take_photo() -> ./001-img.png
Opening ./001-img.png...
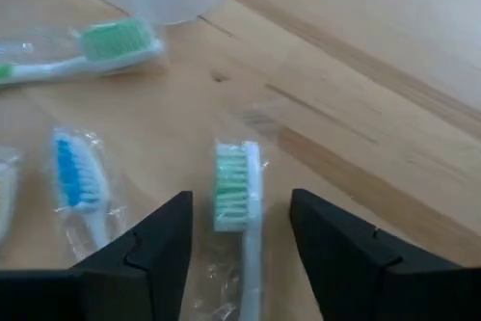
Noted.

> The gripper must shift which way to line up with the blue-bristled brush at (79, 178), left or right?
left
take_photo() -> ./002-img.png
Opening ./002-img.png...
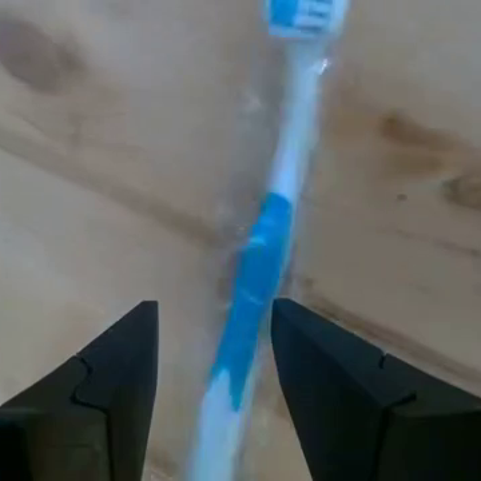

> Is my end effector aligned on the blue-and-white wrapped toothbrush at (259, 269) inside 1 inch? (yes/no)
yes
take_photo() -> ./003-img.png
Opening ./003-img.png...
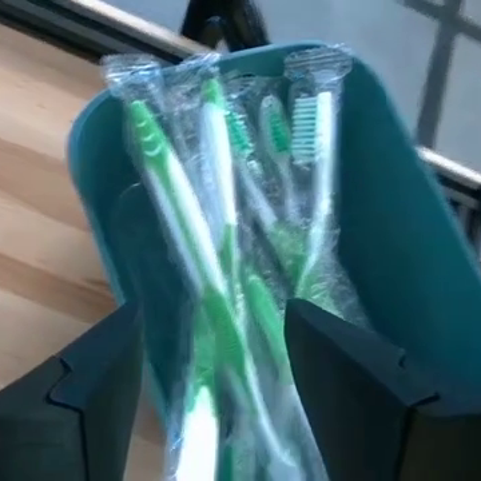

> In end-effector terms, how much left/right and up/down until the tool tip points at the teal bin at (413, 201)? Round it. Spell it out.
right: four inches, up: zero inches
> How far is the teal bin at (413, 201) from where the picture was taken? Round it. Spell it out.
eight inches
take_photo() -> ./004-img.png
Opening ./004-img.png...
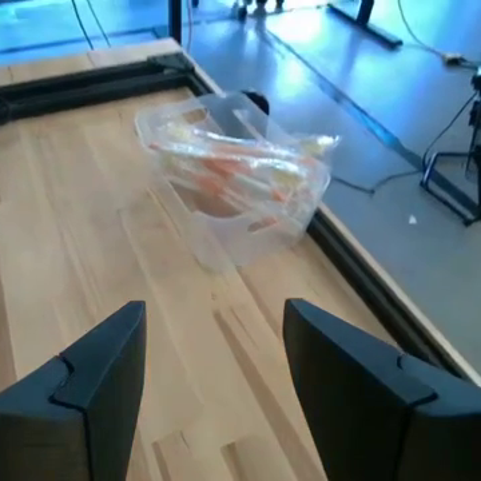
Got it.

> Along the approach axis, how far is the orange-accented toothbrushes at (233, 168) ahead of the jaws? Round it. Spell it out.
thirteen inches
